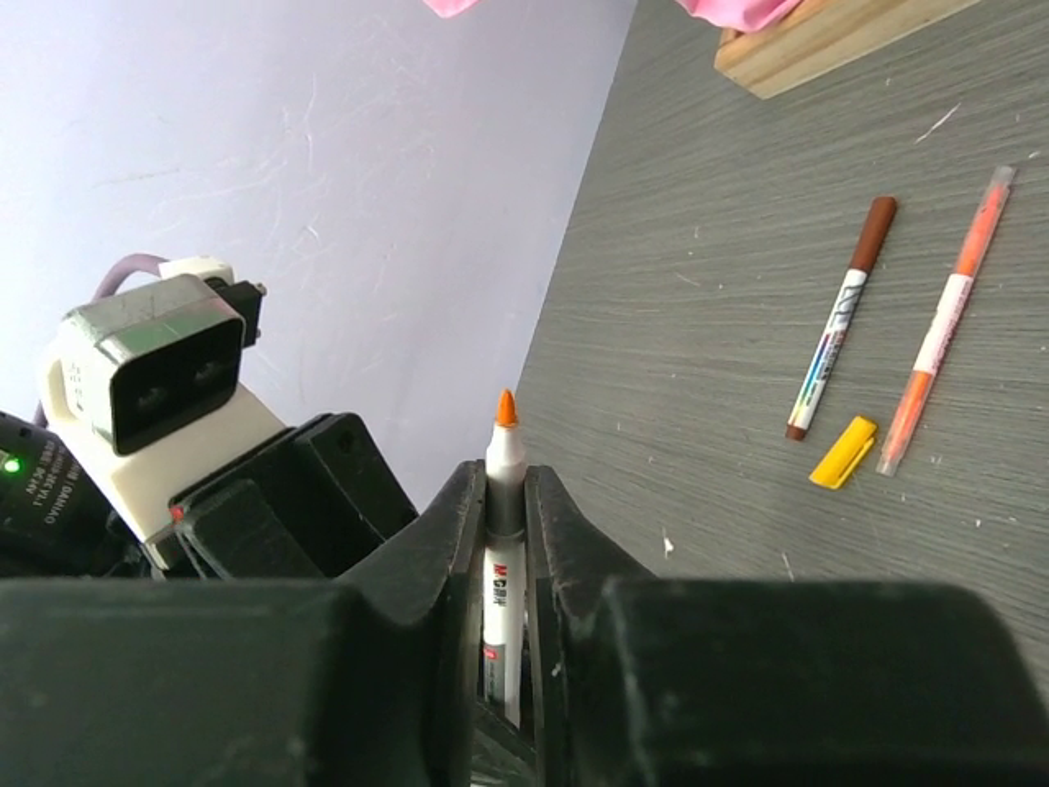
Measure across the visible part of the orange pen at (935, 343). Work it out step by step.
Actual size ≈ 15.3 cm
Edge pixels: (884, 472), (1006, 168)
Apparent size = √((1006 − 884)² + (472 − 168)²) = 328 px
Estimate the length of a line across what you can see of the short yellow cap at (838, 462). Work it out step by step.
Actual size ≈ 4.1 cm
Edge pixels: (821, 486), (870, 420)
Apparent size = √((870 − 821)² + (486 − 420)²) = 82 px
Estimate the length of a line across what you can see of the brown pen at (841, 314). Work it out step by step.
Actual size ≈ 14.0 cm
Edge pixels: (793, 438), (887, 197)
Apparent size = √((887 − 793)² + (438 − 197)²) = 259 px
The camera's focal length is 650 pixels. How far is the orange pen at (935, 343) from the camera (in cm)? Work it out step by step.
Distance from the camera = focal length × actual size / apparent size = 650 × 15.3 / 328 = 30.3 cm
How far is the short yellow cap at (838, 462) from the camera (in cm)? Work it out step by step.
Distance from the camera = focal length × actual size / apparent size = 650 × 4.1 / 82 = 32.5 cm
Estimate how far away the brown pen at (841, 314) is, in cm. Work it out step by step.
Distance from the camera = focal length × actual size / apparent size = 650 × 14.0 / 259 = 35.1 cm
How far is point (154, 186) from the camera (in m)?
0.62
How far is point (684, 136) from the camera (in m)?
0.56
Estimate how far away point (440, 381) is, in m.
0.76
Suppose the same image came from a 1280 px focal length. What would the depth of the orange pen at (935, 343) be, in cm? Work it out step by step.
Distance from the camera = focal length × actual size / apparent size = 1280 × 15.3 / 328 = 59.7 cm
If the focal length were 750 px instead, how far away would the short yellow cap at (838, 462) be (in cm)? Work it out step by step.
Distance from the camera = focal length × actual size / apparent size = 750 × 4.1 / 82 = 37.5 cm
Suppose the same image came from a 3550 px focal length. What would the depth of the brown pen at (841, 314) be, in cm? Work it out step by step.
Distance from the camera = focal length × actual size / apparent size = 3550 × 14.0 / 259 = 191.9 cm
